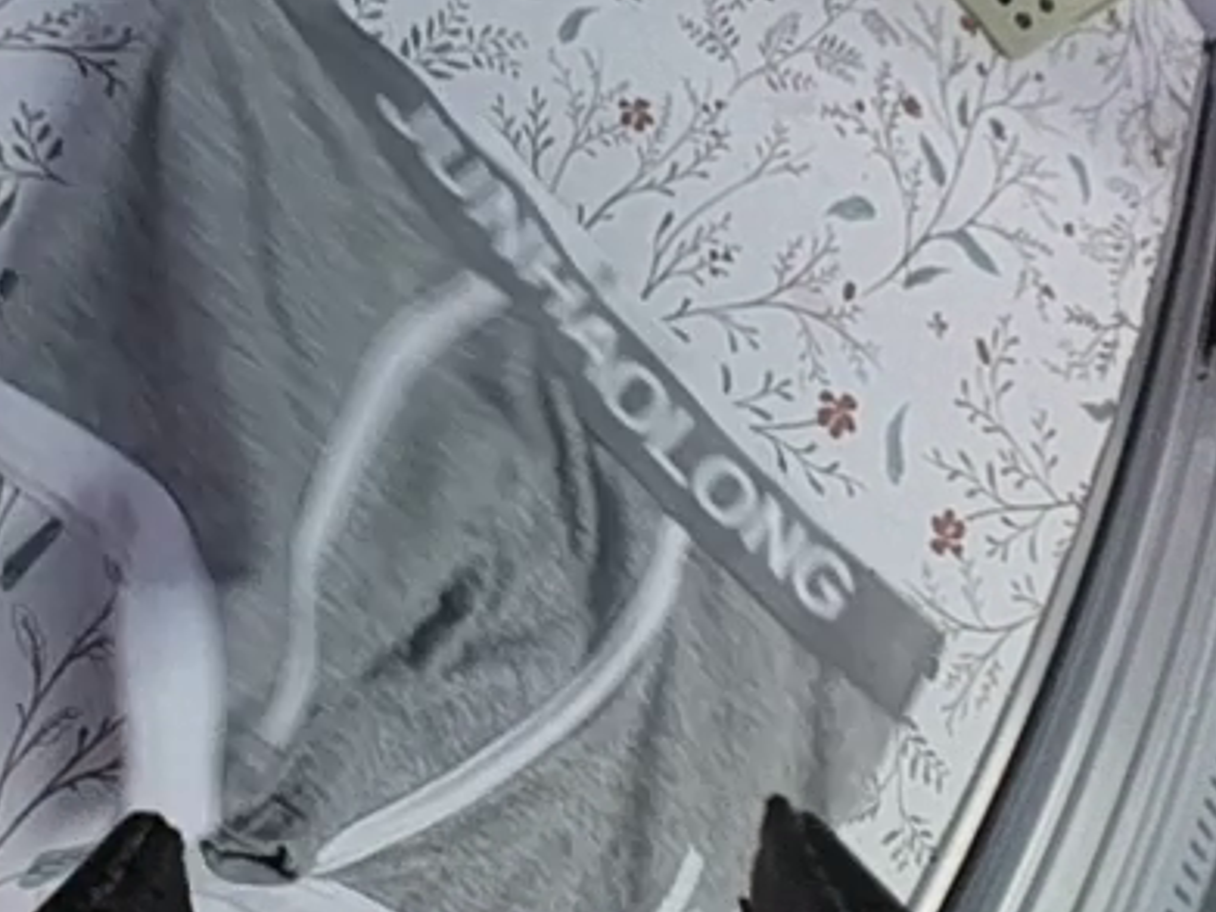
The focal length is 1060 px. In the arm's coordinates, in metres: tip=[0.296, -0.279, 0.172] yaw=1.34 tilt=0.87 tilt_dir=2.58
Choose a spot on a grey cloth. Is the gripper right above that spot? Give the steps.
Grey cloth: at (542, 636)
Where the gripper would land: (225, 768)
Gap right in the picture ≈ 0.086 m
Gap up in the picture ≈ 0.037 m
Picture right, in the arm's axes = (cos(yaw), sin(yaw)) = (cos(1.34), sin(1.34)) = (0.229, 0.973)
Picture up, in the arm's axes = (-sin(yaw), cos(yaw)) = (-0.973, 0.229)
Move = gap right × picture right + gap up × picture up = 0.086 × (0.229, 0.973) + 0.037 × (-0.973, 0.229) = (-0.016, 0.092) m
Target = tip + move = (0.296, -0.279) + (-0.016, 0.092) = (0.280, -0.187) m
Distance to move = √((-0.016)² + 0.092²) = 0.093 m
Lined up (within 0.02 m)? 0.093 ≥ 0.02, so no
